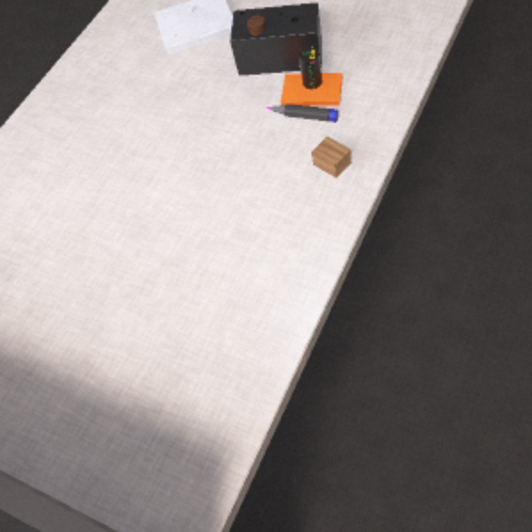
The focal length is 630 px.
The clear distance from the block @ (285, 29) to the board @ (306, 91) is 1.3cm.
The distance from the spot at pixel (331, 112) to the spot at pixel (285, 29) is 15.2cm.
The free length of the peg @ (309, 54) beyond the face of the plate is 5.3cm.
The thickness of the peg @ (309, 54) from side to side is 3.0cm.
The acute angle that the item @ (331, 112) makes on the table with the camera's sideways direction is 18 deg.
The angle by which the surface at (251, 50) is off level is 90 deg.
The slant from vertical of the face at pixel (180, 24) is 90 deg.
